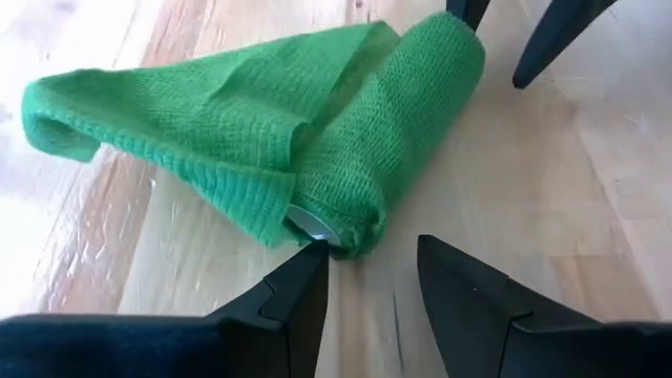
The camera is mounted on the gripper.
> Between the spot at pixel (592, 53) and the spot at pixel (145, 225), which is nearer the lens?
The spot at pixel (145, 225) is closer.
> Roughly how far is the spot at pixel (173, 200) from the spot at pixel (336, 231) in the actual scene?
The distance is about 3 in.
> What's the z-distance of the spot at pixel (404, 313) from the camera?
Depth: 5 in.
